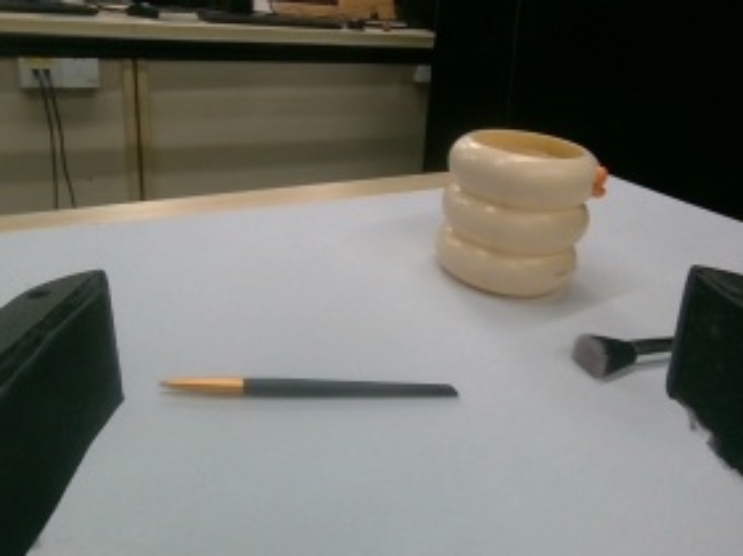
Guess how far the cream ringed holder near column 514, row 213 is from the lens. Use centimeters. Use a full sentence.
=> The z-distance from the camera to the cream ringed holder near column 514, row 213 is 37.5cm.
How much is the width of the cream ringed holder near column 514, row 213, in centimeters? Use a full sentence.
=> For the cream ringed holder near column 514, row 213, the width is 9.9cm.
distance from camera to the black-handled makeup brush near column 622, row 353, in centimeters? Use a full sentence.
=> The black-handled makeup brush near column 622, row 353 lies at roughly 32.3cm from the camera.
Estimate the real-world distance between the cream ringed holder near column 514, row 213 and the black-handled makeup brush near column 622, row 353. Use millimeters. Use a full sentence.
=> The estimated distance from the black-handled makeup brush near column 622, row 353 to the cream ringed holder near column 514, row 213 is 108mm.
